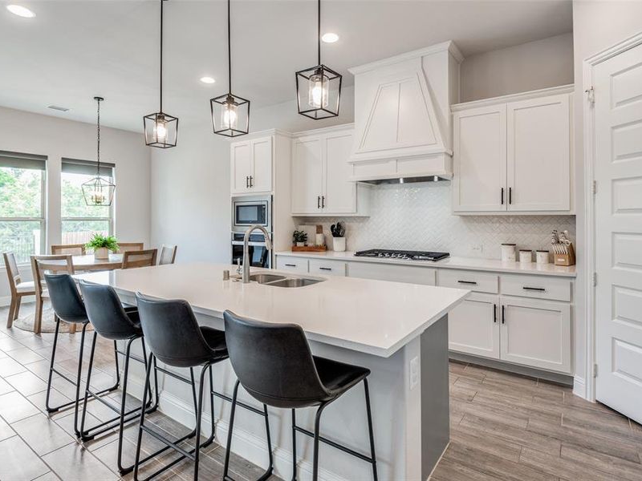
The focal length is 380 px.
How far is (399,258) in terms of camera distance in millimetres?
3687

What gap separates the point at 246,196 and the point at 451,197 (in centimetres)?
259

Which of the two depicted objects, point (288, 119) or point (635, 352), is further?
point (288, 119)

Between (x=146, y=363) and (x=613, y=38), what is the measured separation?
143 inches

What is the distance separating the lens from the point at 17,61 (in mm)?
3992

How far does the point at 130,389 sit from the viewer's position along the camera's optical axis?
2910 mm

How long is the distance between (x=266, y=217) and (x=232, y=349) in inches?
130

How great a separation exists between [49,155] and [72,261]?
2.63m

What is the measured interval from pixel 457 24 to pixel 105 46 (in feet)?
10.6

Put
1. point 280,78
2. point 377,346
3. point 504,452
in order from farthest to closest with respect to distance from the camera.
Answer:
point 280,78 > point 504,452 > point 377,346

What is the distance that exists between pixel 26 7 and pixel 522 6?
3.86 m

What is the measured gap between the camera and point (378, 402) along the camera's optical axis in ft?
5.30

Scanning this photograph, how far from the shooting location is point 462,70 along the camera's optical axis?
3.82 meters

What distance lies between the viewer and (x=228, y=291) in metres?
2.20

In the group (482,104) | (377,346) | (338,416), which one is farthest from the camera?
(482,104)

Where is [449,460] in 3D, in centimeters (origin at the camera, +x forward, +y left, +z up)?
(204, -70, -120)

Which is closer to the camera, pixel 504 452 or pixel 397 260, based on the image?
pixel 504 452

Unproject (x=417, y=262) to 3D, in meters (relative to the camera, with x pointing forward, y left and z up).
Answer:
(3.49, -0.90, -0.20)

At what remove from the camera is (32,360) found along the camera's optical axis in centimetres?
357

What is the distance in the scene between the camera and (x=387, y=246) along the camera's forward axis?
172 inches

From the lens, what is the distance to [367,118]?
12.8 ft

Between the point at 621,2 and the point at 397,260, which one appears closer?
the point at 621,2

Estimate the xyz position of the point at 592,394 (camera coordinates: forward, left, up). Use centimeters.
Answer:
(265, -193, -109)
